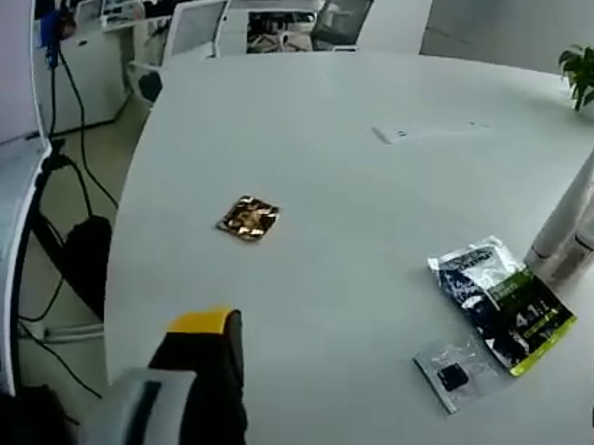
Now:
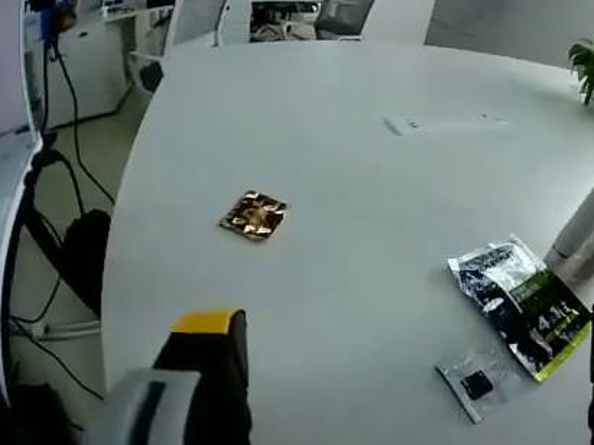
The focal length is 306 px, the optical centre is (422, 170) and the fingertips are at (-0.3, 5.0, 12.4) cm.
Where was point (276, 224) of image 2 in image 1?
[269, 226]
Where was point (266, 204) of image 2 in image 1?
[260, 208]
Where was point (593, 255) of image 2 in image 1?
[569, 254]
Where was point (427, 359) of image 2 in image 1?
[406, 353]
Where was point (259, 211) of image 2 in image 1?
[253, 214]
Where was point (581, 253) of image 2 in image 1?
[559, 253]
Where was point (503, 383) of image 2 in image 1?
[479, 376]
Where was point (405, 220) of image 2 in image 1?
[390, 223]
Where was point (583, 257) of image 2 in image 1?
[561, 257]
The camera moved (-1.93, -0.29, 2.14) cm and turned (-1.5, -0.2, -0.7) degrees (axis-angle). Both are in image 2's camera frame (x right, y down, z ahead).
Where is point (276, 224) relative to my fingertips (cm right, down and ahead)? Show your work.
In image 1: (269, 226)
Lens distortion: too large to triangulate
Depth ≈ 29.4 cm
Right of the camera ≈ -15.4 cm
Down from the camera ≈ 5.7 cm
From the fingertips = (right, down, depth) - fingertips = (-15.4, 5.7, 29.4) - (-0.3, 5.0, 12.4) = (-15.1, 0.7, 17.0) cm
Is that point where the fingertips would close? no
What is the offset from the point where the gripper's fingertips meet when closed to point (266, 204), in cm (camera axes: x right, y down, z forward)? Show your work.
In image 1: (260, 208)
Lens distortion: too large to triangulate
Depth ≈ 31.0 cm
Right of the camera ≈ -17.4 cm
Down from the camera ≈ 3.8 cm
From the fingertips = (right, down, depth) - fingertips = (-17.4, 3.8, 31.0) - (-0.3, 5.0, 12.4) = (-17.1, -1.2, 18.6) cm
Is that point where the fingertips would close? no
